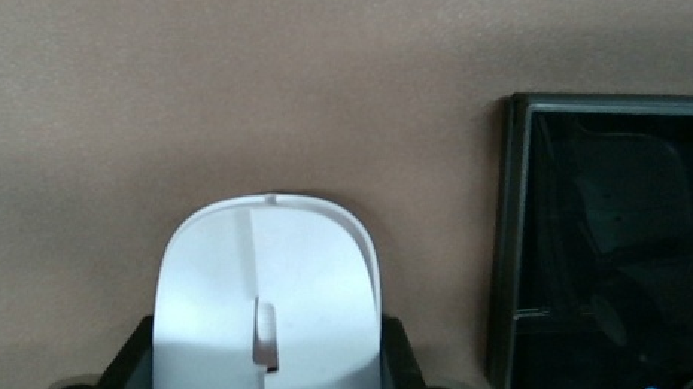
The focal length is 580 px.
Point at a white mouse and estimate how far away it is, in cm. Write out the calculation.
Pixel: (264, 350)
Endpoints: (154, 346), (379, 346)
Span in the image = 379 - 154 = 225 px
True span ~ 5.3 cm
Depth = focal length * true span / span in the image = 580 * 5.3 / 225 = 13.7 cm
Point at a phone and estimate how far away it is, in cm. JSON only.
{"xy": [637, 260], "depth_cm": 13.6}
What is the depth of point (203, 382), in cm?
13.6
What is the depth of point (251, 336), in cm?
13.5
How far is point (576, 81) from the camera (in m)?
0.14
